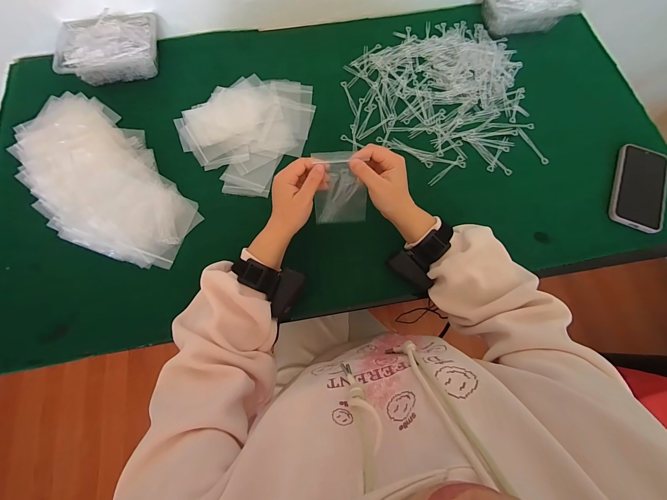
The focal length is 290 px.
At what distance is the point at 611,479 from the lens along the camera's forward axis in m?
0.199

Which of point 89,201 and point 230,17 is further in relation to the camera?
point 230,17

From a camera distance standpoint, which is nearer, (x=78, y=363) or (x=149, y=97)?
(x=149, y=97)

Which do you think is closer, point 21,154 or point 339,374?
point 339,374

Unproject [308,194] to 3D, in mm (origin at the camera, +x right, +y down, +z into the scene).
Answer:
(-34, -76, 398)

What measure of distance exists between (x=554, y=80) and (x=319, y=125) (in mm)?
474

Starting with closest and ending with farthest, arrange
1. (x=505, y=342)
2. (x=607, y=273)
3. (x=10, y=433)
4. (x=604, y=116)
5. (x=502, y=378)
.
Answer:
(x=502, y=378), (x=505, y=342), (x=604, y=116), (x=10, y=433), (x=607, y=273)

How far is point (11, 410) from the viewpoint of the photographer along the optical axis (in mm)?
1000

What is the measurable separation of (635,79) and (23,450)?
2.482 meters

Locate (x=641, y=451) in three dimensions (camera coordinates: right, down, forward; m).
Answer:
(0.212, 0.139, 0.199)

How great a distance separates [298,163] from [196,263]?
23.3 centimetres

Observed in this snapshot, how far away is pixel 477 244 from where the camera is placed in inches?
15.41

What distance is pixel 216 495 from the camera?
21.5 cm

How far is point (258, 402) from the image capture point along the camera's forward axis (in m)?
0.386

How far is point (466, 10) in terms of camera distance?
0.630m

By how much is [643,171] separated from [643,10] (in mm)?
791

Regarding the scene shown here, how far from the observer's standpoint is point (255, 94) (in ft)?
1.796

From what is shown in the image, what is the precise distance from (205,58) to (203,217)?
33.1 centimetres

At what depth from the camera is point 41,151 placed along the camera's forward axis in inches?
17.43

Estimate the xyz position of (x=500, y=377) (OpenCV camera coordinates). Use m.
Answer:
(0.180, 0.137, 0.313)

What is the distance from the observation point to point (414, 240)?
1.372 feet

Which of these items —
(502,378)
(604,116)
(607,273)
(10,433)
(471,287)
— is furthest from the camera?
(607,273)

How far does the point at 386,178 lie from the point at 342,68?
0.328m
